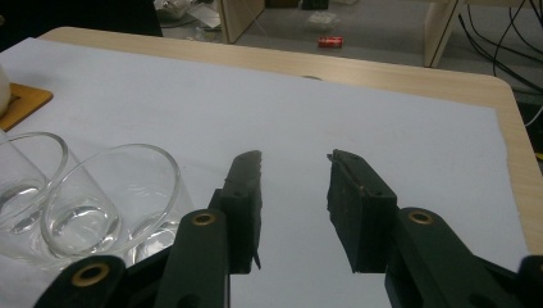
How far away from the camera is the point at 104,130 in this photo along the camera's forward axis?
31.5 cm

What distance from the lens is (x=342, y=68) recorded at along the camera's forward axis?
1.323 ft

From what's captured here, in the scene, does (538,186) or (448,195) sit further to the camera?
(538,186)

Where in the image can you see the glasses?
(109, 207)

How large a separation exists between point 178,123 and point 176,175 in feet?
0.56

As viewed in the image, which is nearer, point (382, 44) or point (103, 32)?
point (103, 32)

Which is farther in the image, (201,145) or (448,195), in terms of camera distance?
(201,145)

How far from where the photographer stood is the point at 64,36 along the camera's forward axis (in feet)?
1.76

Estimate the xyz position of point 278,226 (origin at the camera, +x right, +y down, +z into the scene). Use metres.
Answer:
(0.006, 0.058, 0.225)

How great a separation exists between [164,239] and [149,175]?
0.195 ft

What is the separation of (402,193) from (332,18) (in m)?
1.91

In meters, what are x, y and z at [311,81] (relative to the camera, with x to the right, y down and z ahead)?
(0.050, -0.091, 0.348)

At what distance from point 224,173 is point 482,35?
6.883 feet

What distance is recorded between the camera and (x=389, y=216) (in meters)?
0.07

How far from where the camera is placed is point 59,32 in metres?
0.55

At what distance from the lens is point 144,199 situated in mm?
201

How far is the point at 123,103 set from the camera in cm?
34.6

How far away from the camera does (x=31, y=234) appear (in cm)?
16.3
